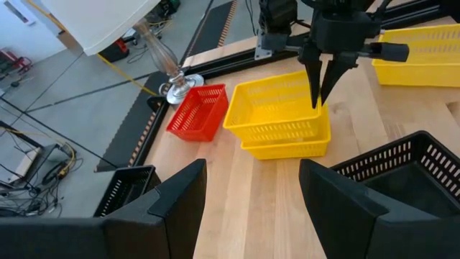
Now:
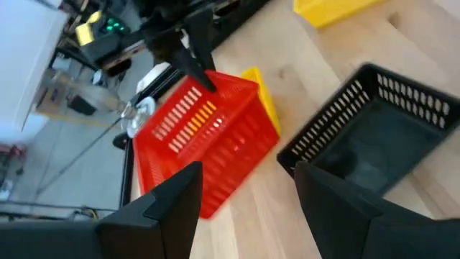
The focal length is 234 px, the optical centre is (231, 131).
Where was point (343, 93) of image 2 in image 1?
[394, 147]
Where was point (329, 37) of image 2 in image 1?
[389, 96]
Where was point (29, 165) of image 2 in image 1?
[26, 83]
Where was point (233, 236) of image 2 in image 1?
[246, 224]
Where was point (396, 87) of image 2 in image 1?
[441, 161]
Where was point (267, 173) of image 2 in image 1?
[296, 183]
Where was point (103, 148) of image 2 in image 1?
[107, 98]
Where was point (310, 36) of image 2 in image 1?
[372, 88]
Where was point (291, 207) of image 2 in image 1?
[309, 219]
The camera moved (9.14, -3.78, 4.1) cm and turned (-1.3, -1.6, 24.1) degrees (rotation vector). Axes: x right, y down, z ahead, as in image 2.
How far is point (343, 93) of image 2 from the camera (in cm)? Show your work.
Same point in image 1: (394, 147)
Lens distortion: small
Corrected for the turn = (394, 147) rotated by (1.3, 1.6, -24.1) degrees = (395, 71)
Disparity in x = 395 - 343 = 52 px
Pixels from centre = 395 - 231 = 164 px
Depth = (focal length * move right - pixels from centre * move ahead) / disparity = (234 * 9.14 - 164 * 4.1) / 52 = (2138.76 - 672.4) / 52 = 1466.36 / 52 = 28.2 cm
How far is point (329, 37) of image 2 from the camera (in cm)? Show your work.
Same point in image 1: (389, 96)
Lens distortion: small
Corrected for the turn = (389, 96) rotated by (1.3, 1.6, -24.1) degrees = (370, 26)
Disparity in x = 370 - 329 = 41 px
Pixels from centre = 370 - 231 = 139 px
Depth = (focal length * move right - pixels from centre * move ahead) / disparity = (234 * 9.14 - 139 * 4.1) / 41 = (2138.76 - 569.9) / 41 = 1568.86 / 41 = 38.3 cm
